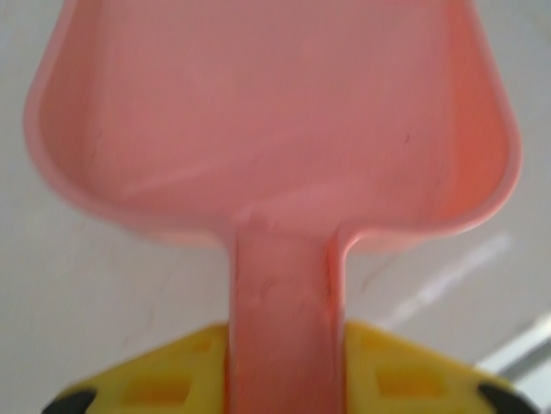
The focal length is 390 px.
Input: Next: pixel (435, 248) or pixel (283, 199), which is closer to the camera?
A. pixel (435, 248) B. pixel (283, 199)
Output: B. pixel (283, 199)
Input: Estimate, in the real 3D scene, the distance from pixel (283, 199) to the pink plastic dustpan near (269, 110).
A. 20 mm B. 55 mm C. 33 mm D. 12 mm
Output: C. 33 mm
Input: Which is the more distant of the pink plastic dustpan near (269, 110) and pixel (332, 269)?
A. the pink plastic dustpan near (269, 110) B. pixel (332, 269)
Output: A. the pink plastic dustpan near (269, 110)
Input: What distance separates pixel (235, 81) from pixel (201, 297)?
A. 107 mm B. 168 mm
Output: A. 107 mm
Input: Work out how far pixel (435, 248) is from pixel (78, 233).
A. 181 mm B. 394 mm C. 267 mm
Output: A. 181 mm
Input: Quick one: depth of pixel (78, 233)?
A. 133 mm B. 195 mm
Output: B. 195 mm
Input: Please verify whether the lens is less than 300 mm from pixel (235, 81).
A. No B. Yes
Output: B. Yes
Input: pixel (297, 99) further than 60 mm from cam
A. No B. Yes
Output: B. Yes
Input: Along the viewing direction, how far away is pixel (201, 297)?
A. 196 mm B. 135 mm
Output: A. 196 mm
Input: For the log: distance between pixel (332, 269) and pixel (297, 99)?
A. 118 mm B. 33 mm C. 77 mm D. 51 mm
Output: C. 77 mm
